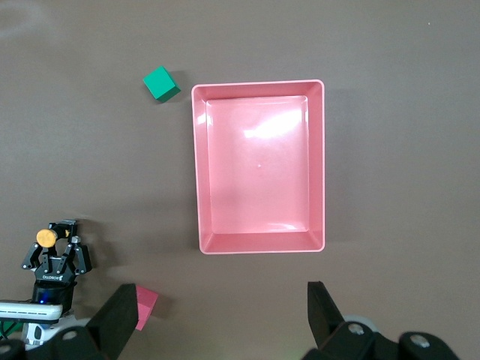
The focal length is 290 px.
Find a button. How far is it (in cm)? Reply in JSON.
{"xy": [46, 238], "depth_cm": 56.5}
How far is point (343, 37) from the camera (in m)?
0.604
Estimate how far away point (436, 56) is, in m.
0.601
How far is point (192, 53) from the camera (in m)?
0.619
